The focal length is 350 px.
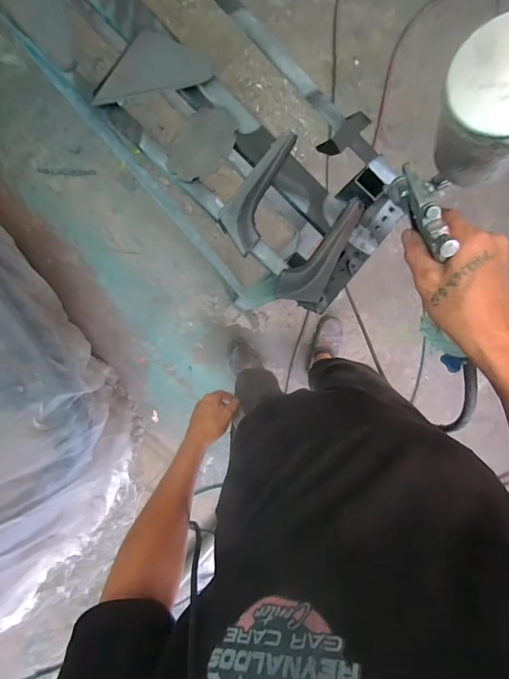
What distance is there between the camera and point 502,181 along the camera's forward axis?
4.104 ft

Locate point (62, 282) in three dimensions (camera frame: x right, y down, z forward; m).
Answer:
(-0.652, -0.194, 1.172)

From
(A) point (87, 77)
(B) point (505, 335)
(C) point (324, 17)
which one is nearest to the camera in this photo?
(B) point (505, 335)

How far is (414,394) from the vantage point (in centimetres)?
144.5

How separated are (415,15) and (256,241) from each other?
1.32 meters

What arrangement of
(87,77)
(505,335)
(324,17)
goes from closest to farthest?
(505,335)
(87,77)
(324,17)

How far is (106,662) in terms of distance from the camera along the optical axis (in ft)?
0.83

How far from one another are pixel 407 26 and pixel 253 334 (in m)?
1.23

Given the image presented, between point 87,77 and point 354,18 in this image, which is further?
point 354,18

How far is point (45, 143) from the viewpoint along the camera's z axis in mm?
1126

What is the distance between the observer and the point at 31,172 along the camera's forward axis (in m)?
1.13

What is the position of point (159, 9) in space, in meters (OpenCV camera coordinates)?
(-0.313, -1.088, 1.142)

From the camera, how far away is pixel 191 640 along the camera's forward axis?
22.4 centimetres

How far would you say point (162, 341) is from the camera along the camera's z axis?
1292 millimetres

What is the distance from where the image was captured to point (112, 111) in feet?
1.71

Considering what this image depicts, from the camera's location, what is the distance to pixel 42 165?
1.13m

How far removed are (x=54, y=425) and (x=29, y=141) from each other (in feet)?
3.13

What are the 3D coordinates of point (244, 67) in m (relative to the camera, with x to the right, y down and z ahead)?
(-0.035, -0.932, 1.184)

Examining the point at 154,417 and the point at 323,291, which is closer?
the point at 323,291

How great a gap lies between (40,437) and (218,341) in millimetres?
683

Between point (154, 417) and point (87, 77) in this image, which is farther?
point (154, 417)

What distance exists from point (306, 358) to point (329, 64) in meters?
1.09

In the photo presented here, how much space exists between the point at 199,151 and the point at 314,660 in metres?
0.58
